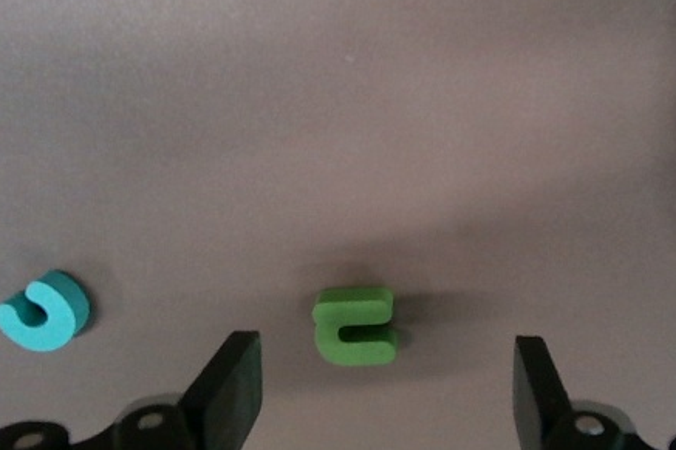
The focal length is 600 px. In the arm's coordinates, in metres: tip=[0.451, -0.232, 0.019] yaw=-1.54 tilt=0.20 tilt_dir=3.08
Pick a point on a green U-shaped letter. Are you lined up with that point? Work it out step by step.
Green U-shaped letter: at (353, 327)
Going straight down, the gripper lands at: (390, 339)
Error right in the picture: about -0.012 m
Error up in the picture: about 0.001 m
Picture right, in the arm's axes = (cos(yaw), sin(yaw)) = (cos(-1.54), sin(-1.54)) = (0.031, -1.000)
Picture up, in the arm's axes = (-sin(yaw), cos(yaw)) = (1.000, 0.031)
Move = error right * picture right + error up * picture up = -0.012 * (0.031, -1.000) + 0.001 * (1.000, 0.031) = (0.001, 0.012) m
Goal = tip + move = (0.451, -0.232) + (0.001, 0.012) = (0.452, -0.220) m
Length of the move = sqrt(0.001^2 + 0.012^2) = 0.012 m
Lined up (within 0.02 m)? 0.012 < 0.02, so yes
